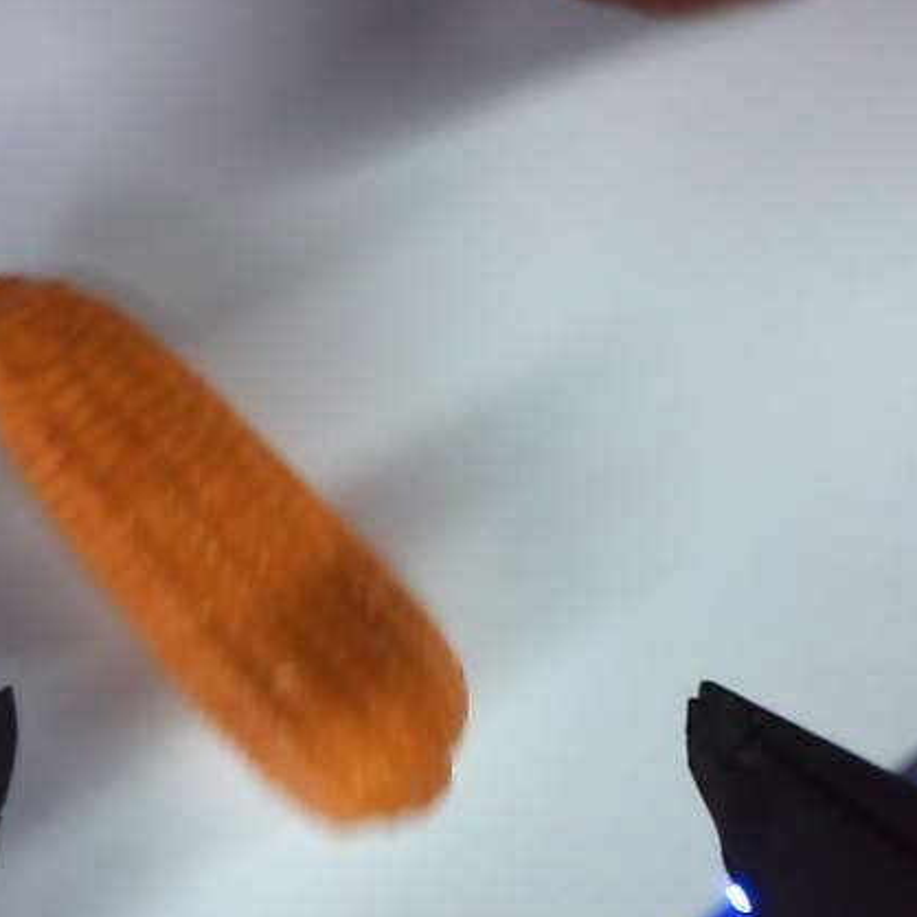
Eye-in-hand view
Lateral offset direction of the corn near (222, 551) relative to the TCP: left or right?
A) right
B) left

B

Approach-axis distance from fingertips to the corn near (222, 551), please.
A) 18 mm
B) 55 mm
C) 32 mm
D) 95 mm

B

